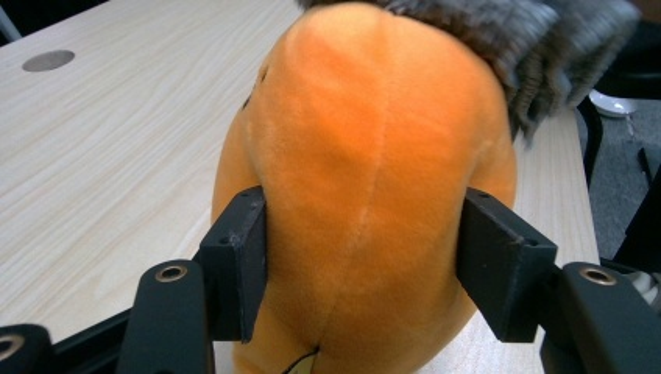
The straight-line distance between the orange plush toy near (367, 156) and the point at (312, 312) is 4 centimetres.
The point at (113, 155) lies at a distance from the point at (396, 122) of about 26 centimetres.
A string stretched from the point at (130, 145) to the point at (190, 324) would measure 26 centimetres.
